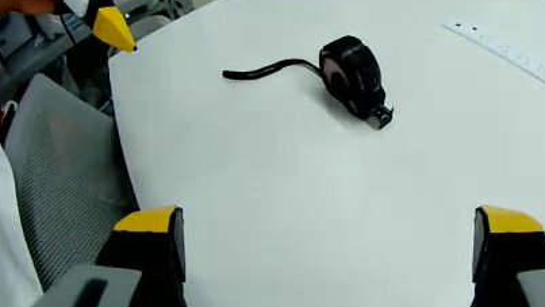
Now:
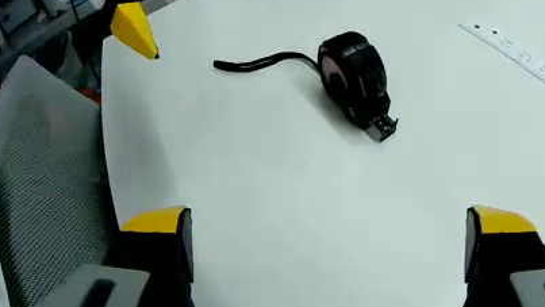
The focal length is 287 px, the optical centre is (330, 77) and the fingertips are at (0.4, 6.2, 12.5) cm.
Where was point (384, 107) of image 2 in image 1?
[381, 98]
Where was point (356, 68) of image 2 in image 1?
[354, 66]
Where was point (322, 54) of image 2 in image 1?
[323, 57]
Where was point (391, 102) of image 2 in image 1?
[386, 94]
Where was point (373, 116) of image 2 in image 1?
[372, 108]
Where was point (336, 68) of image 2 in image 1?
[336, 67]
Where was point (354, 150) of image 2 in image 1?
[356, 144]
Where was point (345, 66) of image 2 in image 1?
[345, 66]
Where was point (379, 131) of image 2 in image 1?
[377, 119]
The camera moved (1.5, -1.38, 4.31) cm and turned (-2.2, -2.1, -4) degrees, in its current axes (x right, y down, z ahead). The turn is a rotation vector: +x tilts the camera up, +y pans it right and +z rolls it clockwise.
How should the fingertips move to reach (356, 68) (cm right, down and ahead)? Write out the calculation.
Same point in image 1: (354, 66)
Lens distortion: small
Without the rotation = (354, 66) rotated by (2.2, 2.1, 4) degrees = (366, 57)
Disparity in y = 57 - 68 = -11 px
Pixels from centre = 57 - 77 = -20 px
Depth = (focal length * move down - pixels from centre * move ahead) / disparity = (287 * (-1.38) - (-20) * 4.31) / (-11) = (-396.06 - (-86.2)) / (-11) = -309.86 / (-11) = 28.2 cm
Right of the camera = (x - centre x) * depth / focal length = (356 - 330) * 28.2 / 287 = 2.6 cm
Down from the camera = (y - centre y) * depth / focal length = (68 - 77) * 28.2 / 287 = -0.9 cm
From the fingertips = (right, down, depth) - fingertips = (2.6, -0.9, 28.2) - (0.4, 6.2, 12.5) = (2.2, -7.1, 15.7) cm
Between the fingers? no
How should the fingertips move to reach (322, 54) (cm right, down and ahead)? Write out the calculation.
Same point in image 1: (323, 57)
Lens distortion: small
Without the rotation = (323, 57) rotated by (2.2, 2.1, 4) degrees = (335, 46)
Disparity in x = 335 - 322 = 13 px
Pixels from centre = 335 - 330 = 5 px
Depth = (focal length * move right - pixels from centre * move ahead) / disparity = (287 * 1.5 - 5 * 4.31) / 13 = (430.5 - 21.55) / 13 = 408.95 / 13 = 31.5 cm
Right of the camera = (x - centre x) * depth / focal length = (322 - 330) * 31.5 / 287 = -0.9 cm
Down from the camera = (y - centre y) * depth / focal length = (54 - 77) * 31.5 / 287 = -2.5 cm
From the fingertips = (right, down, depth) - fingertips = (-0.9, -2.5, 31.5) - (0.4, 6.2, 12.5) = (-1.3, -8.7, 19.0) cm
Between the fingers? no
